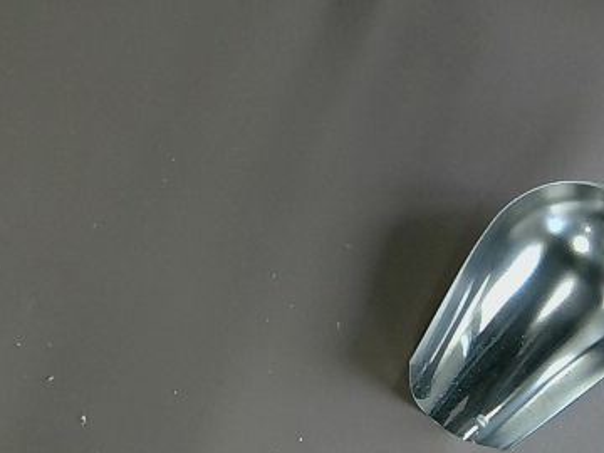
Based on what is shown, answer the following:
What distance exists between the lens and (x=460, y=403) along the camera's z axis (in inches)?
15.60

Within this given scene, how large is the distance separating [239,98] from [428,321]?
160 millimetres

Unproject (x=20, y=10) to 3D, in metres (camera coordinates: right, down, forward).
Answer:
(-0.153, -0.117, 0.434)

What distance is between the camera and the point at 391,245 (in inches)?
16.63

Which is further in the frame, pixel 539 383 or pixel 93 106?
pixel 93 106

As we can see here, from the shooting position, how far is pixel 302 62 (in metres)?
0.44

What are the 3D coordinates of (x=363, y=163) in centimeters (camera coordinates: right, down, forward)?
(3.4, -3.5, 42.9)

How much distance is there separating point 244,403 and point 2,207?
165 mm

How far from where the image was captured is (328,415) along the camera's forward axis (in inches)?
16.03

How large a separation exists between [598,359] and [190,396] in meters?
0.21

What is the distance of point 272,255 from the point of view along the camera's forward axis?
41.9 centimetres

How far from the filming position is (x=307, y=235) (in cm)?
42.1

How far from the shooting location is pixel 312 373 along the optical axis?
1.346 feet

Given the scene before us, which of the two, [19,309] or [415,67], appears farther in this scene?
[415,67]

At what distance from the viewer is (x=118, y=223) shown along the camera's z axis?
1.373ft

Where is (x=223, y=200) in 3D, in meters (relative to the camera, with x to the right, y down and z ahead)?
(-0.042, -0.014, 0.423)

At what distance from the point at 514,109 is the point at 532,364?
14.4 centimetres

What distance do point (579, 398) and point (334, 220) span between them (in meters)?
0.17

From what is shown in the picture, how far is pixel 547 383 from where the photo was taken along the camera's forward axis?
388 mm

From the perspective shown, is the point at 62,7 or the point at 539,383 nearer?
the point at 539,383
